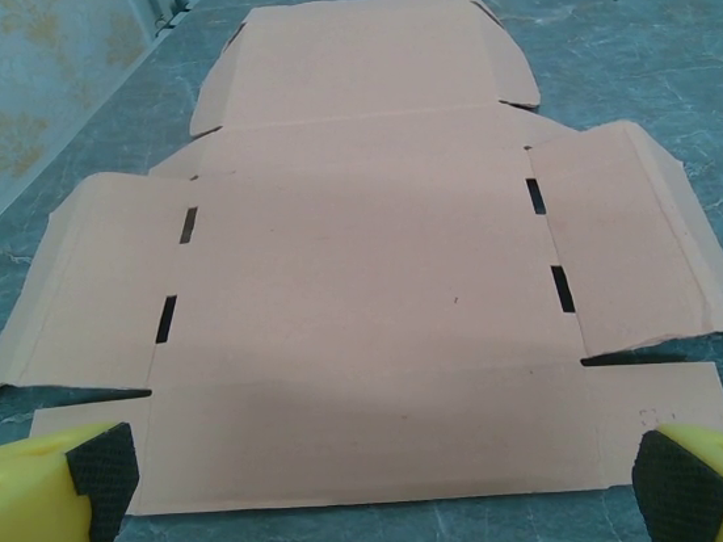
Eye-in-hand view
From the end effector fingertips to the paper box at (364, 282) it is 0.104 m.
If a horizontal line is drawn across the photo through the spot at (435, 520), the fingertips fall above it.
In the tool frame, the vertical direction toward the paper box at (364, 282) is down.
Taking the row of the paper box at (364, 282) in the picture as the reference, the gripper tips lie below it.
